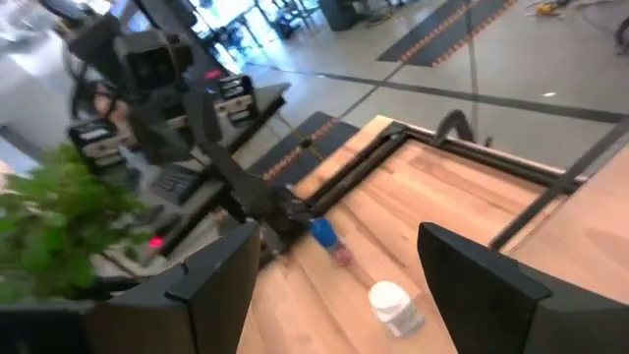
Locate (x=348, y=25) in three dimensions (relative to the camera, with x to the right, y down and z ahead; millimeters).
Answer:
(574, -2437, 4987)

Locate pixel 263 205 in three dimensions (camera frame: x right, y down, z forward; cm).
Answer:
(-10.2, 5.3, 67.7)

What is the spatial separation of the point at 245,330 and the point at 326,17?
544.6cm

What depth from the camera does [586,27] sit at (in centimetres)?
206.5

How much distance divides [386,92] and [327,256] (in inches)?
101.93

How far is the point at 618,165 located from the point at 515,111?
6.153ft

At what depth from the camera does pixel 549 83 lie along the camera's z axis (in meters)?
1.894

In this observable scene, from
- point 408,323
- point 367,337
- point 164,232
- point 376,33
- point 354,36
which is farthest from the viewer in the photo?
point 354,36

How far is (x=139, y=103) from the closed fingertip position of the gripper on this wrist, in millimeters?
285

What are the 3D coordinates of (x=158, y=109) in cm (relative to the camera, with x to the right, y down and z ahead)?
(-15.4, -7.1, 31.8)

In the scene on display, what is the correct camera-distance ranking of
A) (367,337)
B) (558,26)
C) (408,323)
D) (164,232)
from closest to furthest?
(408,323) → (367,337) → (164,232) → (558,26)

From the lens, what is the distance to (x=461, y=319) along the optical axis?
81 millimetres

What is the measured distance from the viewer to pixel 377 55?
3713mm

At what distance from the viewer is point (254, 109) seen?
382 mm

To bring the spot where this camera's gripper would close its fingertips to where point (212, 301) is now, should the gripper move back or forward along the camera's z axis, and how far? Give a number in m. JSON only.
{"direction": "back", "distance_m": 0.041}

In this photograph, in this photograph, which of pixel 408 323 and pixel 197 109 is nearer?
pixel 197 109

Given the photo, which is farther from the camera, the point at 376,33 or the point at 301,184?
the point at 376,33

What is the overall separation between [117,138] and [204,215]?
30.00 inches

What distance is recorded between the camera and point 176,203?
1104mm

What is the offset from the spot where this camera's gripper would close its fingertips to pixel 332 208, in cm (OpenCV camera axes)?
(3.8, 4.9, 63.9)

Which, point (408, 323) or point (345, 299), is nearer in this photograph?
point (408, 323)

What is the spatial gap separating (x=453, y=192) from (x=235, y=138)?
69.8 centimetres

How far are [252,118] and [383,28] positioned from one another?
4.491m

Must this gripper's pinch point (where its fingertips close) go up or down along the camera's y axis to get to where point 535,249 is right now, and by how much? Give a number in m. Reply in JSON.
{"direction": "down", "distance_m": 0.047}

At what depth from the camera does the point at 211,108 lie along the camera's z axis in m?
0.340

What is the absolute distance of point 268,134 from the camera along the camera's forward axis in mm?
3858

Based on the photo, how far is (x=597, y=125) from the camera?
5.006 ft
